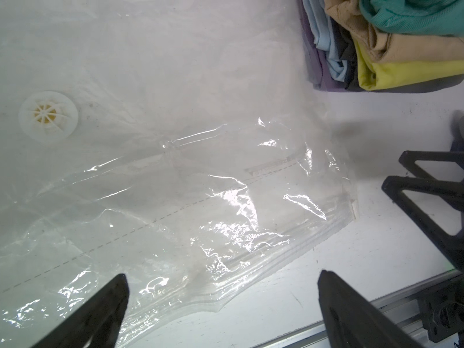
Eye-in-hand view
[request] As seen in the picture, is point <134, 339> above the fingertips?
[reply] no
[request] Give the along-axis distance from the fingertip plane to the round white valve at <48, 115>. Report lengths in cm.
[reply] 15.9
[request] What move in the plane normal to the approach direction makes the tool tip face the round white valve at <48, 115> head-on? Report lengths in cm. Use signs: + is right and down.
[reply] -19.9, -4.2
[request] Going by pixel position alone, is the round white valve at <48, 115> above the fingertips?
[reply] yes
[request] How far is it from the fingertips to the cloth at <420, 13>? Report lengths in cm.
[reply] 27.0
